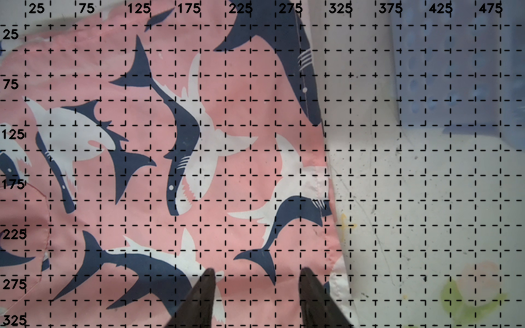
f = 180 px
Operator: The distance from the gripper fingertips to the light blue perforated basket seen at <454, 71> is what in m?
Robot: 0.154 m
